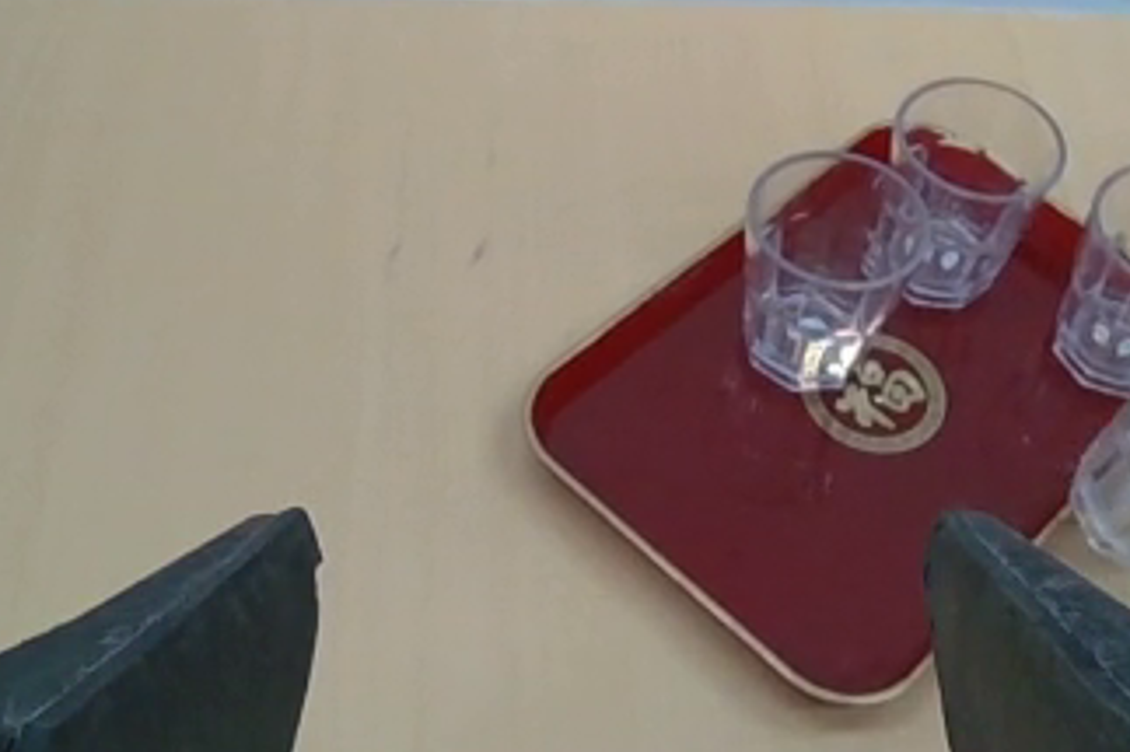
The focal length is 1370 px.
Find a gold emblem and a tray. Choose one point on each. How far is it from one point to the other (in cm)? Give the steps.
Gold emblem: at (886, 407), depth ≈ 51.2 cm
Tray: at (792, 508), depth ≈ 48.1 cm
Gap across the image ≈ 5.2 cm
Depth gap = 51.2 - 48.1 = 3.1 cm
Distance = √(gap across the image² + depth gap²) = √(5.2² + 3.1²) = 6.1 cm
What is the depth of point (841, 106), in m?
0.610
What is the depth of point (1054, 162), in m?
0.533
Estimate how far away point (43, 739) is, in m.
0.088
